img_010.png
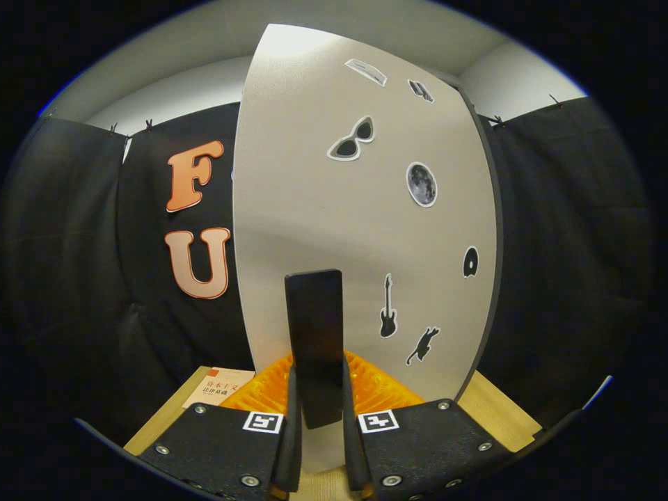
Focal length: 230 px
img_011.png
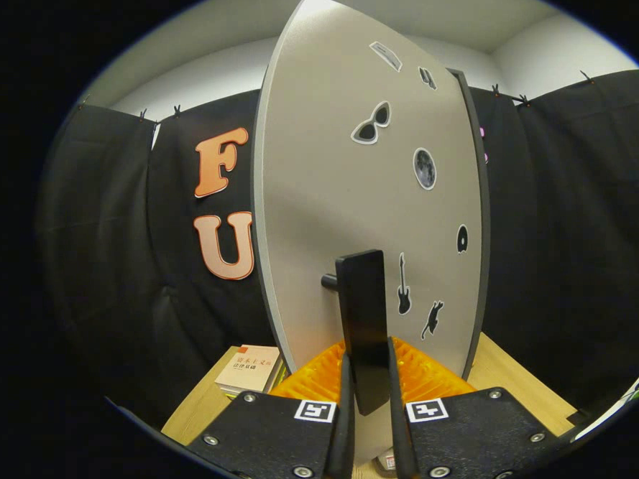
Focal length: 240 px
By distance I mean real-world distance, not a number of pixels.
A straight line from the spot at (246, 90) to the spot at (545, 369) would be 2.009 m long.
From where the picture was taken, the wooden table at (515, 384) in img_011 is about 0.363 m away.
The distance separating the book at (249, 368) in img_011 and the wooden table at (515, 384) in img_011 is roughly 0.782 m.
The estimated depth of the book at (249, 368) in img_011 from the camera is 0.567 m.
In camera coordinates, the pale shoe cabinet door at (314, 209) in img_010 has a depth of 0.150 m.
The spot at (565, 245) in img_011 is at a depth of 0.545 m.
